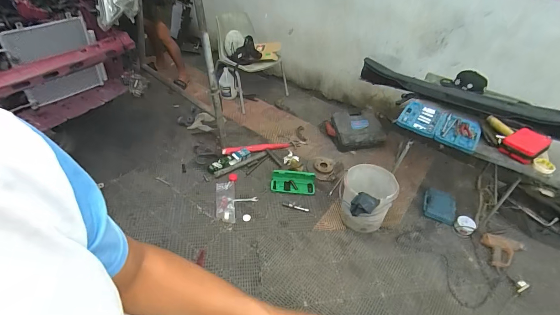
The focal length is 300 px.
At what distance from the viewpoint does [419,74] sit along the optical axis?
233.3 centimetres

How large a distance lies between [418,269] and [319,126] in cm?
131.9

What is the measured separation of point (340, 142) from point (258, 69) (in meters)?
0.922

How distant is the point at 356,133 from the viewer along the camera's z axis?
2300mm

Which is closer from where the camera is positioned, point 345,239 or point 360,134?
point 345,239

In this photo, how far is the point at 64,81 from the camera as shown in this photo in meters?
1.643

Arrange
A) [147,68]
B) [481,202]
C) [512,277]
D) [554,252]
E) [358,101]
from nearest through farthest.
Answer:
[512,277] < [554,252] < [481,202] < [147,68] < [358,101]

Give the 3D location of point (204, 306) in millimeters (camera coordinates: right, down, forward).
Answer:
(-110, 218, 434)

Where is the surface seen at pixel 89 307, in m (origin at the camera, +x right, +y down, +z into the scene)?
(-0.150, 0.119, 0.234)

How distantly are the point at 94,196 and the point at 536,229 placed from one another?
2.382m

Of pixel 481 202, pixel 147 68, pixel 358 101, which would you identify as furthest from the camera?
pixel 358 101

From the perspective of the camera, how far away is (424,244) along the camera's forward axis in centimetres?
172.2

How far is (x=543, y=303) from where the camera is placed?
5.014 ft

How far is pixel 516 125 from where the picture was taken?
1.567 meters

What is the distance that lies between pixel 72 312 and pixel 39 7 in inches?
79.62

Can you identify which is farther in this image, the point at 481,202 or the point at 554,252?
the point at 481,202

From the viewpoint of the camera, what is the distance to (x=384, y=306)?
4.800 feet

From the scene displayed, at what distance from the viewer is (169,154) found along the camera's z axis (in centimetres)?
212.1

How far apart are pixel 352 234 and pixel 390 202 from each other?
32.7 centimetres

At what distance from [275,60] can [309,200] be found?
1.260 m

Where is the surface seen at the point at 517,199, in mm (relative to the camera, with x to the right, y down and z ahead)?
(1557, 274, 1946)

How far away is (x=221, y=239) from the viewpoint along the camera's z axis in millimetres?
1706

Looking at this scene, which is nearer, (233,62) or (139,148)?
(139,148)
